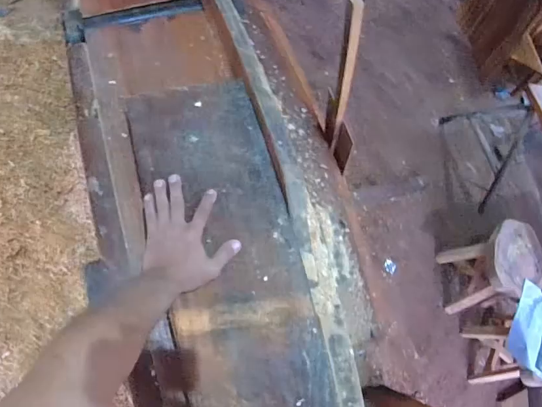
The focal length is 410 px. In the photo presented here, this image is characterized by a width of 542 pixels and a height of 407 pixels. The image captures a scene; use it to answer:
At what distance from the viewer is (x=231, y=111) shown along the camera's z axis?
0.72m

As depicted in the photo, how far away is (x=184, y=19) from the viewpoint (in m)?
0.87

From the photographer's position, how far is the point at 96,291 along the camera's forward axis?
613 millimetres

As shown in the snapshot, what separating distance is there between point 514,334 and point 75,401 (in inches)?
76.03

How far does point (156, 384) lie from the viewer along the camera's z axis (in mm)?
585

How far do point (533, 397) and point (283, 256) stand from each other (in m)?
2.28

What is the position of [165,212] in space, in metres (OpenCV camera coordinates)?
(-0.161, 0.013, 0.605)

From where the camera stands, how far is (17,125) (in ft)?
3.69

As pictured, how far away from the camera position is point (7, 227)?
112.4 centimetres

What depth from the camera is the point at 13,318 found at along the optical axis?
1.16 meters

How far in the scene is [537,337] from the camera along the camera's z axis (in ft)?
5.14

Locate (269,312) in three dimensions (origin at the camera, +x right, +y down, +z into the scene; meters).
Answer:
(0.000, 0.165, 0.606)

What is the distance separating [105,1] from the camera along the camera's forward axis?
0.86 m

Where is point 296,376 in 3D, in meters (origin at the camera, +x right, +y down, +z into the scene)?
(0.047, 0.261, 0.582)
